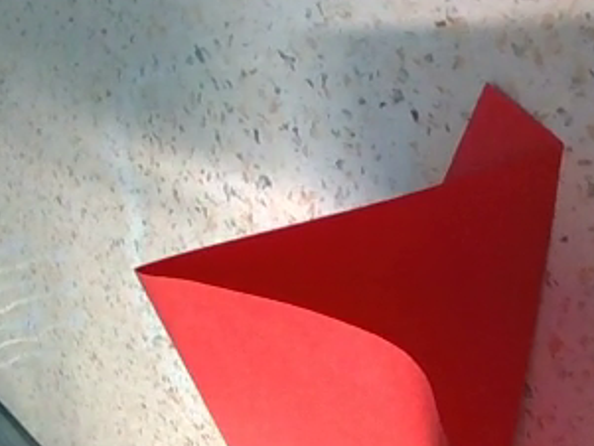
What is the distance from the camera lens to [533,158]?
0.404ft

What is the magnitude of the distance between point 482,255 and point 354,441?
3.7 centimetres

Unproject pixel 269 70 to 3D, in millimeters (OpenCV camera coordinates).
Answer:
(-6, -35, 186)

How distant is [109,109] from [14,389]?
0.34 metres

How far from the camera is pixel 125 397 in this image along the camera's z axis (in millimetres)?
353

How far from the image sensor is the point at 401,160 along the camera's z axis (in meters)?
0.15

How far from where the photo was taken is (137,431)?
0.35 meters

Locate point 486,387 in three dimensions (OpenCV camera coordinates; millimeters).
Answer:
(30, 26, 117)

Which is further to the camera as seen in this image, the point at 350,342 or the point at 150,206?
the point at 150,206

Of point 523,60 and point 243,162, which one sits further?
point 243,162

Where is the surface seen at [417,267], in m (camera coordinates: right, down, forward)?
(0.018, 0.007, 0.115)

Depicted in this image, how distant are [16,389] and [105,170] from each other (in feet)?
1.01

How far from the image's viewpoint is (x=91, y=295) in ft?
1.14

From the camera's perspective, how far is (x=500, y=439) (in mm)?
121

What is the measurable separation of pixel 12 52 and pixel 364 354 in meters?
0.27

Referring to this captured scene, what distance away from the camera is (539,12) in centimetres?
11.8

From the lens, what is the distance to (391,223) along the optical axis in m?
0.12

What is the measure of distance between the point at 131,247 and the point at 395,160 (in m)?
0.16

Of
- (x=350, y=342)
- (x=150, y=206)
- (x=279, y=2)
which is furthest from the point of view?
(x=150, y=206)

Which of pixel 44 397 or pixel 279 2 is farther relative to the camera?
pixel 44 397

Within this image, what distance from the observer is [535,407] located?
0.465ft

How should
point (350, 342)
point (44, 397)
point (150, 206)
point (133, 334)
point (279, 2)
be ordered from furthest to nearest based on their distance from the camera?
point (44, 397) > point (133, 334) > point (150, 206) > point (279, 2) > point (350, 342)

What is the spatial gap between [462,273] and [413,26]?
0.168ft
